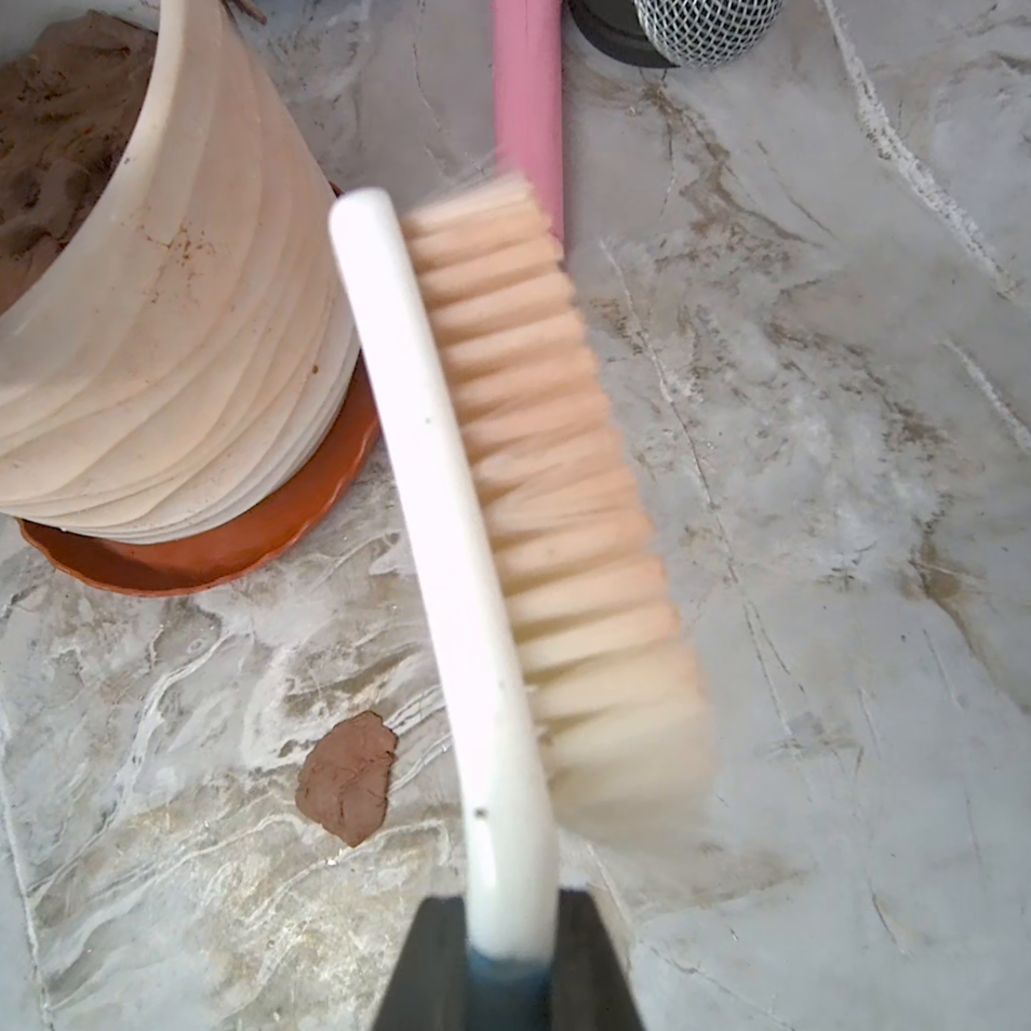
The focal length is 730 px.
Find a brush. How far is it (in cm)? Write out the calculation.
Pixel: (571, 678)
Endpoints: (439, 680), (685, 644)
Size in the image = √((685 - 439)² + (680 - 644)²) = 249 px
Actual size ≈ 3.1 cm
Distance = focal length · actual size / size in the image = 730 · 3.1 / 249 = 9.1 cm
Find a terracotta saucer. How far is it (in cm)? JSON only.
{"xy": [182, 565], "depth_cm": 33.0}
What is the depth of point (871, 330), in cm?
31.8
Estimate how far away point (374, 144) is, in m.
0.388
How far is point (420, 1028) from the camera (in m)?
0.070
